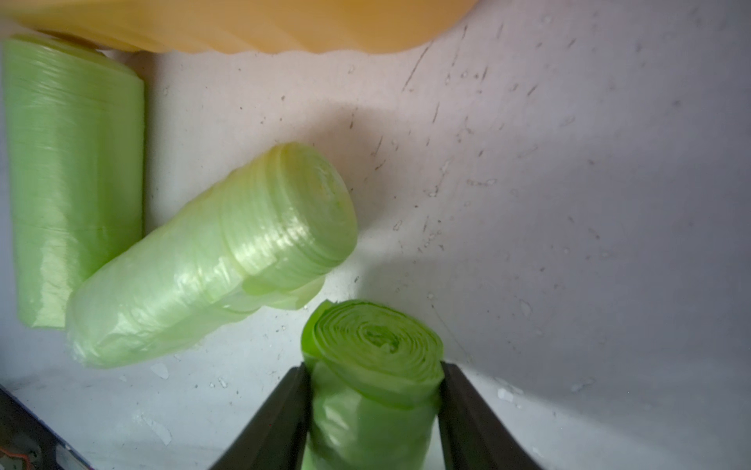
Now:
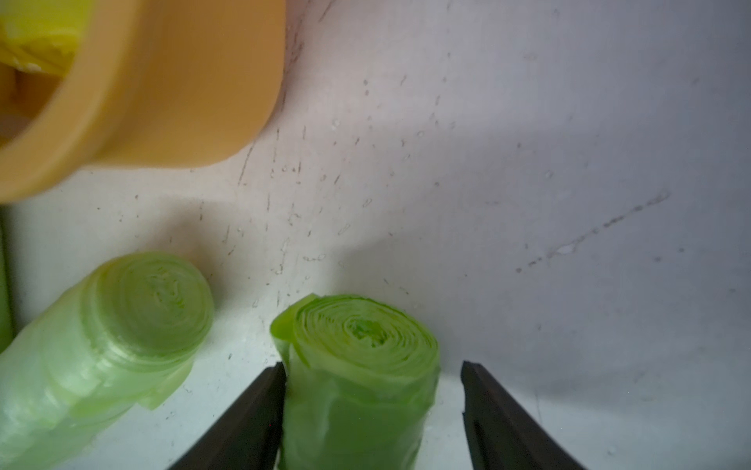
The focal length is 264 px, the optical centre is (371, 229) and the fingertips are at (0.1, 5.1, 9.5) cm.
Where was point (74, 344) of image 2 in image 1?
[259, 214]
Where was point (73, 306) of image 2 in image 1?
[257, 176]
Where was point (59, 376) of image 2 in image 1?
[236, 248]
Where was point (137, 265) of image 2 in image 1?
[306, 153]
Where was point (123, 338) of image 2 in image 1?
[306, 219]
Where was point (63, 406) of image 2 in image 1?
[234, 280]
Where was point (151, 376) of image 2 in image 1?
[312, 270]
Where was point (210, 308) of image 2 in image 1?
[355, 221]
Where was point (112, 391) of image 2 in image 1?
[275, 276]
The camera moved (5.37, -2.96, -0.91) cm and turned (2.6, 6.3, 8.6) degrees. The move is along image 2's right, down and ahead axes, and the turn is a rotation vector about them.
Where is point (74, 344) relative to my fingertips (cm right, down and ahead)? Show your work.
Same point in image 1: (259, 214)
Lens distortion: small
With the camera's turn undone = (259, 214) rotated by (-2.6, -6.3, -8.6) degrees = (223, 246)
Shift in x = 223 - 74 = 149 px
Pixels from centre = 223 - 371 = -148 px
Depth = (focal length * move right - pixels from centre * move ahead) / shift = (264 * 5.37 - (-148) * (-0.91)) / 149 = (1417.68 - 134.68) / 149 = 1283 / 149 = 8.6 cm
Right of the camera: about -9.7 cm
Down from the camera: about 3.5 cm
Offset = (right, down, depth) - fingertips = (-9.7, 3.5, 8.6) - (0.1, 5.1, 9.5) = (-9.8, -1.6, -0.9) cm
If I closed now, would that point be between the fingertips? no
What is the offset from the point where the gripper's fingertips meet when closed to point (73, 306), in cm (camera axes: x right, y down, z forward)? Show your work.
Same point in image 1: (257, 176)
Lens distortion: small
With the camera's turn undone = (257, 176) rotated by (-2.6, -6.3, -8.6) degrees = (215, 206)
Shift in x = 215 - 73 = 142 px
Pixels from centre = 215 - 371 = -156 px
Depth = (focal length * move right - pixels from centre * move ahead) / shift = (264 * 5.37 - (-156) * (-0.91)) / 142 = (1417.68 - 141.96) / 142 = 1275.72 / 142 = 9.0 cm
Right of the camera = (x - centre x) * depth / focal length = (73 - 371) * 9.0 / 264 = -10.2 cm
Down from the camera = (y - centre y) * depth / focal length = (306 - 229) * 9.0 / 264 = 2.6 cm
Offset = (right, down, depth) - fingertips = (-10.2, 2.6, 9.0) - (0.1, 5.1, 9.5) = (-10.3, -2.5, -0.5) cm
If I closed now, would that point be between the fingertips? no
